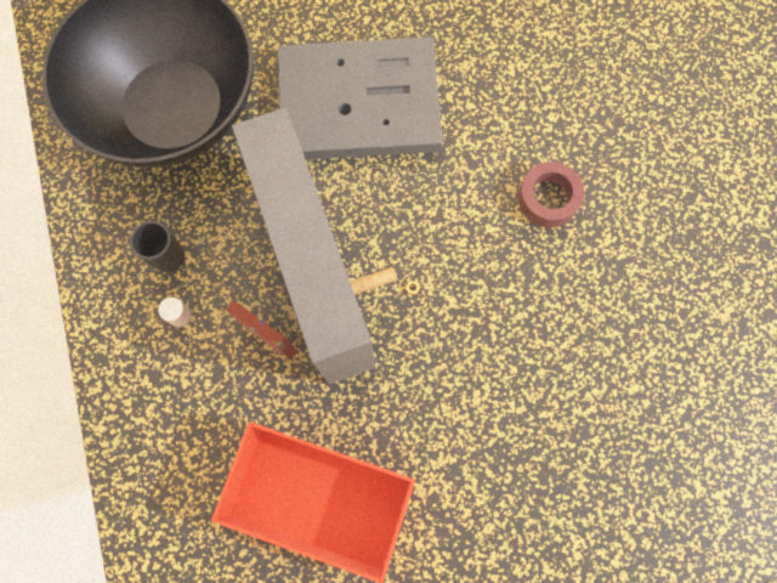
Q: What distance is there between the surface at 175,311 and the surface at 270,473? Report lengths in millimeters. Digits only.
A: 143
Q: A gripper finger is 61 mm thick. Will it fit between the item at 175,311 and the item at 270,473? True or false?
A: True
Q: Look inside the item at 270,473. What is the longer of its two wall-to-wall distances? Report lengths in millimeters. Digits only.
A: 119
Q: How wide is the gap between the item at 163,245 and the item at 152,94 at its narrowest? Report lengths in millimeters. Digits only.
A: 42
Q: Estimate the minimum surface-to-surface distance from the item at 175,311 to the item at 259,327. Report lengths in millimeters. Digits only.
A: 43
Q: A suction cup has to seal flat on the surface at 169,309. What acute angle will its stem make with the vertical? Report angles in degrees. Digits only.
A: 0
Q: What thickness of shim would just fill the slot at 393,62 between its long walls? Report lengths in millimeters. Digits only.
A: 8
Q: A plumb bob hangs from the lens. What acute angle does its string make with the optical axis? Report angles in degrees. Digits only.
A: 14
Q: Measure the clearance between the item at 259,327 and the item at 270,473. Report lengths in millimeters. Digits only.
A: 54
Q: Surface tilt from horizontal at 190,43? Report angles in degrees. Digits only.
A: 45
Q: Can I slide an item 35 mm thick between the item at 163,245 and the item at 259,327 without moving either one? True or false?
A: True
